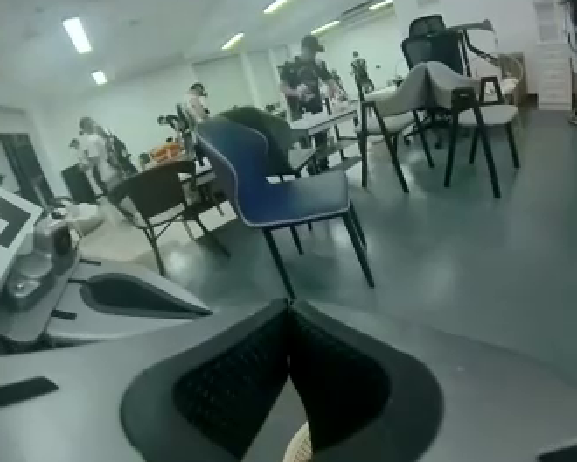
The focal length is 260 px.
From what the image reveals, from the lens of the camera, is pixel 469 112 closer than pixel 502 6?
Yes

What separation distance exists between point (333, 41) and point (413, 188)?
4.452 m

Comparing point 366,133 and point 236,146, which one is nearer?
point 236,146

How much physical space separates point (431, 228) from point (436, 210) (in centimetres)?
18.1

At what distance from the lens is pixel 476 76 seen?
6.989 feet

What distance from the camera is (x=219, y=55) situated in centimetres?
426.4

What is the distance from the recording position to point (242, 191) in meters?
1.070

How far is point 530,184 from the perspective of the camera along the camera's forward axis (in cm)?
132.9

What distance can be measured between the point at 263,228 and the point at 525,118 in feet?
10.458

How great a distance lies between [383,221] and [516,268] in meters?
0.766

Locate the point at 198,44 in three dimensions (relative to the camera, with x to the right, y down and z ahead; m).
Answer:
(-1.814, -3.565, 4.164)

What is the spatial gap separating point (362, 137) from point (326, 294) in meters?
1.126

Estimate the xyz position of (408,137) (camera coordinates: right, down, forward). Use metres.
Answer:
(1.345, -0.993, 2.645)

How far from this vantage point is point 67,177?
4478 mm

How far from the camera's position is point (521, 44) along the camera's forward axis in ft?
7.146

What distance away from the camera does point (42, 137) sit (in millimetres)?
3834

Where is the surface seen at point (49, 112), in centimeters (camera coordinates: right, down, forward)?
(-472.5, -203.0, 375.1)

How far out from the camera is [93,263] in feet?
0.566

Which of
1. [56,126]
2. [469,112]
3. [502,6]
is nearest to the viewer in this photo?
[469,112]

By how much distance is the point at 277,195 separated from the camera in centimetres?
119.6

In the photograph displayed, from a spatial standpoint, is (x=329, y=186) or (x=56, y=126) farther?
(x=56, y=126)

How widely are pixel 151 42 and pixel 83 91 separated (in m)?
1.734

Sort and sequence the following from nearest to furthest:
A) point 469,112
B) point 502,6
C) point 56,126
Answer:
point 469,112
point 502,6
point 56,126
